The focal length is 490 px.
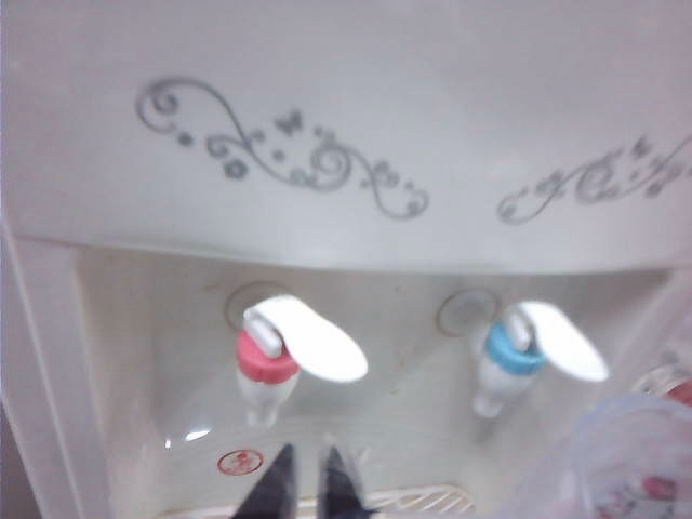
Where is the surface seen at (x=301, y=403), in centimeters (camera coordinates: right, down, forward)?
(-3.0, 8.0, 27.4)

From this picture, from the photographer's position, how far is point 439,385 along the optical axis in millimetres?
286

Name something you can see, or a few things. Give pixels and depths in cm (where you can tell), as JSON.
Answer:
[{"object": "blue-collared tap", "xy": [507, 362], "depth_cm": 20.2}, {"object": "water dispenser", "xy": [431, 87]}, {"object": "vertical switch", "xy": [315, 341], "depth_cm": 15.6}, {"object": "hot water outlet", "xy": [266, 374]}, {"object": "plastic mug", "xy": [637, 453]}]

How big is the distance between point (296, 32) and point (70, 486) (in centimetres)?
21.4

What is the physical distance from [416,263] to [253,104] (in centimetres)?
7.6

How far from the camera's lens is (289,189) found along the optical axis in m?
0.149

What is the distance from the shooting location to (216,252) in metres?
0.157

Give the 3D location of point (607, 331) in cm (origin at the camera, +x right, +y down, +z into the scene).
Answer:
(12.4, 3.5, 24.3)

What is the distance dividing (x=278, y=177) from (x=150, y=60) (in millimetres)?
44

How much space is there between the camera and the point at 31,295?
6.24 inches

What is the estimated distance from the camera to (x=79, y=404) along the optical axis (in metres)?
0.189

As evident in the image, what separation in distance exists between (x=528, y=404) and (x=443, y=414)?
50 mm

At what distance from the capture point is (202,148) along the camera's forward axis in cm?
13.7

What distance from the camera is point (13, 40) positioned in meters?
0.115

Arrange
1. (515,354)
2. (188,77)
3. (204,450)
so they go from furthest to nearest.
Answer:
1. (204,450)
2. (515,354)
3. (188,77)

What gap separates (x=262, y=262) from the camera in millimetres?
161

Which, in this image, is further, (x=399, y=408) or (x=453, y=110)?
(x=399, y=408)

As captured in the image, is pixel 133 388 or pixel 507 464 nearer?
pixel 133 388
